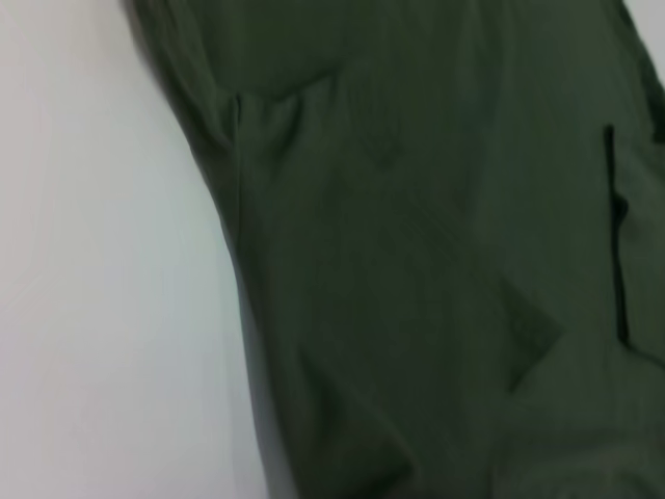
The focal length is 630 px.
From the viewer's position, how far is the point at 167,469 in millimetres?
201

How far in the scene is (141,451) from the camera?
19.8cm

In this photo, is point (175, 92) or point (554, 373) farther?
point (554, 373)

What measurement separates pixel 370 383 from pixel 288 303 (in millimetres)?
51

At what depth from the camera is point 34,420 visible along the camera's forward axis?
181 millimetres

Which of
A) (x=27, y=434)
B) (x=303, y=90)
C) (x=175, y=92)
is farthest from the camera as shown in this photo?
(x=303, y=90)

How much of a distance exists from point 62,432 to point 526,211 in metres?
0.29

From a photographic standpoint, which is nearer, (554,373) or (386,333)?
(386,333)

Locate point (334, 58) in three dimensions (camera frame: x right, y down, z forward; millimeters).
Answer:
(4, -96, 313)

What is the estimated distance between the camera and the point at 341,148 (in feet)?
0.97

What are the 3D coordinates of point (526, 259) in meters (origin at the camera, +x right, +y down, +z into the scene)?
(0.117, 0.003, 0.372)

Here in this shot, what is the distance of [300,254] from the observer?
0.26m

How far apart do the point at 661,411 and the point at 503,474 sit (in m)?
0.18

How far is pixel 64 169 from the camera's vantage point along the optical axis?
208 mm

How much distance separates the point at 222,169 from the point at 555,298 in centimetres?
23.0

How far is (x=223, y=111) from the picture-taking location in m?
0.25

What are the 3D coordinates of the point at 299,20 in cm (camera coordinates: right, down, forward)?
(-1.2, -11.2, 30.5)

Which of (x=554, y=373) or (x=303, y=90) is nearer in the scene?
(x=303, y=90)

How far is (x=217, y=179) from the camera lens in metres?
0.24

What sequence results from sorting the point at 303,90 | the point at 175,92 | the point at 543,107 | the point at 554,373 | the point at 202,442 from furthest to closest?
the point at 543,107
the point at 554,373
the point at 303,90
the point at 175,92
the point at 202,442

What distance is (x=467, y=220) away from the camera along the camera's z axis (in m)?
0.34

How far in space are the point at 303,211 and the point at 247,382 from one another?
7.6 centimetres

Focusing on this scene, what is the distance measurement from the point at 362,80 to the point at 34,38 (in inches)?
6.25
